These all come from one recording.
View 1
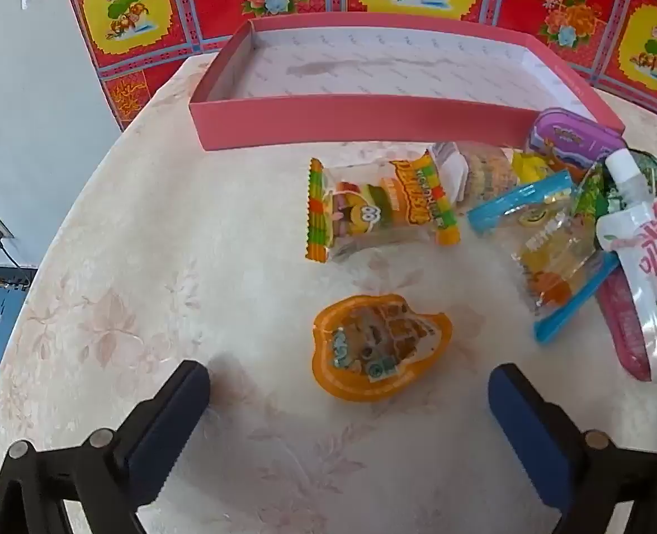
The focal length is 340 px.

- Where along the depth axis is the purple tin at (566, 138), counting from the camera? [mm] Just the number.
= 133
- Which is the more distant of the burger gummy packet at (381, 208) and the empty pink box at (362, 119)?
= empty pink box
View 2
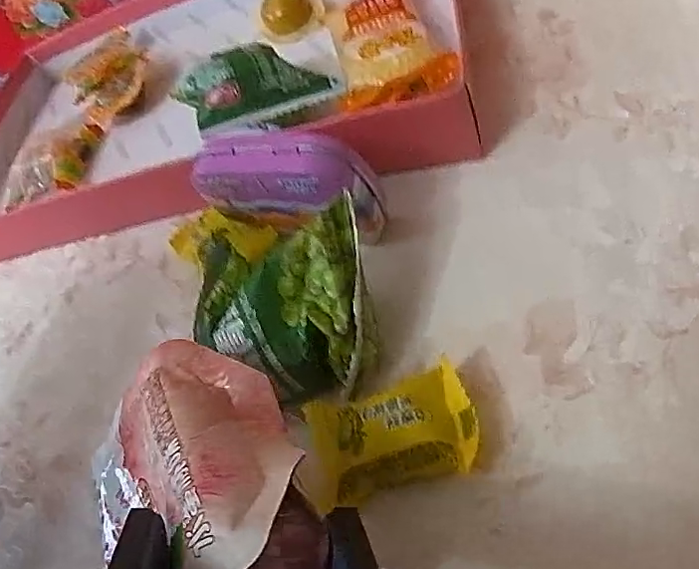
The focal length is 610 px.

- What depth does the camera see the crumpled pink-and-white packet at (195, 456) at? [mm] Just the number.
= 105
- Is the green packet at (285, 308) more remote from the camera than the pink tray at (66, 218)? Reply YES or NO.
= NO
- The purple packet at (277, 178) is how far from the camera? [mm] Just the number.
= 176
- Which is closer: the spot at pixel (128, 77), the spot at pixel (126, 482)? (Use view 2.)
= spot at pixel (126, 482)
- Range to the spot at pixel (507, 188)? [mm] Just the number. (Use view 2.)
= 202
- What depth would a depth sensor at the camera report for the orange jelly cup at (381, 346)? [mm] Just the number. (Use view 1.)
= 104
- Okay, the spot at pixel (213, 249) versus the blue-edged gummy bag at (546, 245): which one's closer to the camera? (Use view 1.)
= blue-edged gummy bag at (546, 245)
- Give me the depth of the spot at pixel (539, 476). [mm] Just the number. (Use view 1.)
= 62
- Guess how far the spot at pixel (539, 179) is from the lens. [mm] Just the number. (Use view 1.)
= 131
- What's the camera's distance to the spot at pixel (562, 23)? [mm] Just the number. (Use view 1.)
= 219
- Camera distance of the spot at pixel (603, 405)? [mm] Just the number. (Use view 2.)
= 151
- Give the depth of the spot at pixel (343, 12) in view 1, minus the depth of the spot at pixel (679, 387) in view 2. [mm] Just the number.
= 106
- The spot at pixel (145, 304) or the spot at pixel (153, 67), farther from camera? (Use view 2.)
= spot at pixel (153, 67)
